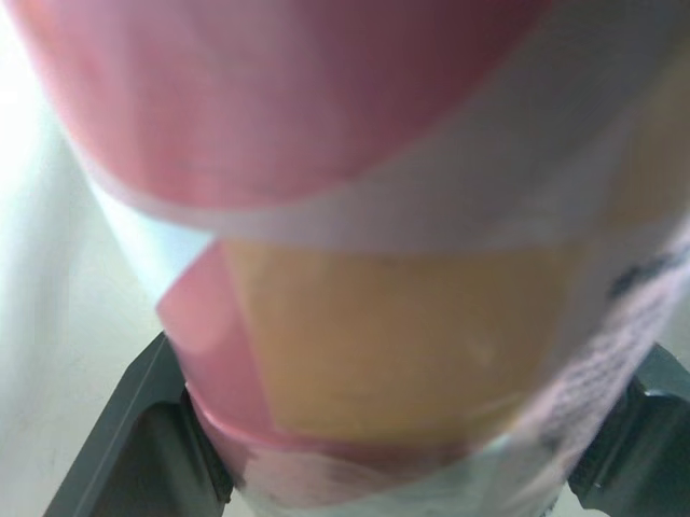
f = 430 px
i need the depth for pixel (192, 407)
(in cm) Roughly is fine. Digits only.
6
the depth at pixel (602, 453) in cm? Roughly is fine. Digits only.
6
is pixel (410, 33) closer than 7 cm to the camera
Answer yes or no.
Yes
